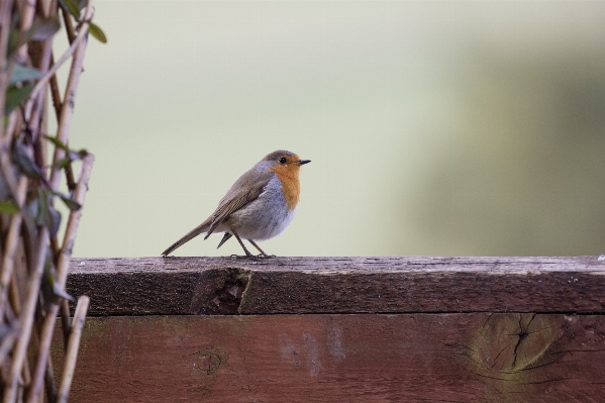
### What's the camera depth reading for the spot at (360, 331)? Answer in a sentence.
It's roughly 56.5 centimeters from the lens.

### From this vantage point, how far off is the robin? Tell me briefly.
Roughly 96.8 centimeters.

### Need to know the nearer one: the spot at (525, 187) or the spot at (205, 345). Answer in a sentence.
The spot at (205, 345) is closer.

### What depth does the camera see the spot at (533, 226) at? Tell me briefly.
About 105.5 centimeters from the camera.

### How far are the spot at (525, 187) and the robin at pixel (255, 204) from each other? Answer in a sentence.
It comes to 25.3 centimeters.

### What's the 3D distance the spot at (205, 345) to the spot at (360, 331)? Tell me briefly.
roughly 7.2 centimeters

